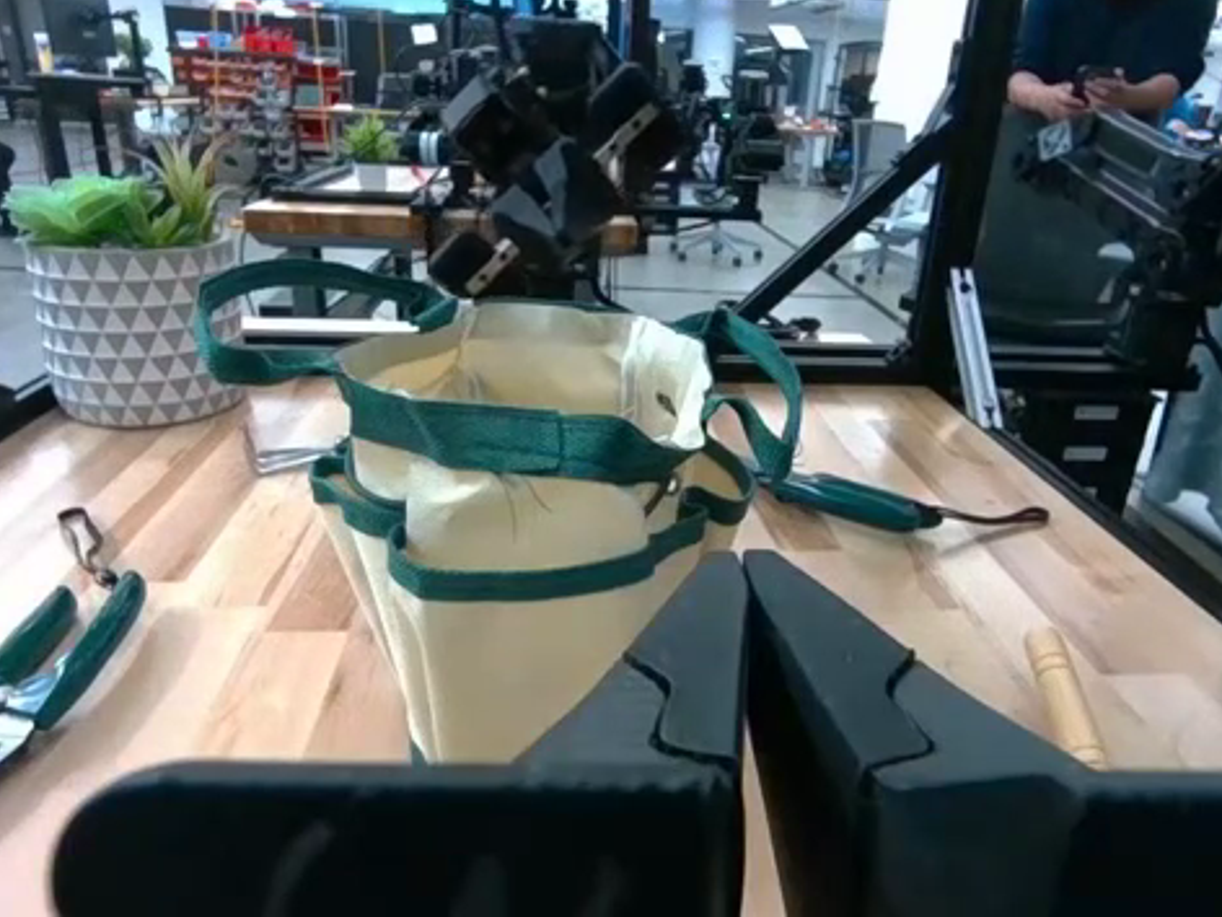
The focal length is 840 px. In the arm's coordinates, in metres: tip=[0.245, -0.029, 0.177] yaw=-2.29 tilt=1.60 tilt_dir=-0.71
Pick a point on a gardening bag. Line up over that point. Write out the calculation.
Gardening bag: pixel (532, 490)
Going straight down, the gripper lands: below the image
Offset right in the image ≈ -0.038 m
Offset up in the image ≈ 0.072 m
Image right, in the arm's axes = (cos(yaw), sin(yaw)) = (cos(-2.29), sin(-2.29)) = (-0.659, -0.752)
Image up, in the arm's axes = (-sin(yaw), cos(yaw)) = (0.752, -0.659)
Move = offset right × image right + offset up × image up = -0.038 × (-0.659, -0.752) + 0.072 × (0.752, -0.659) = (0.079, -0.019) m
Target = tip + move = (0.245, -0.029) + (0.079, -0.019) = (0.324, -0.048) m
Distance to move = √(0.079² + (-0.019)²) = 0.081 m
Already lined up (within 0.02 m)? 0.081 ≥ 0.02, so no
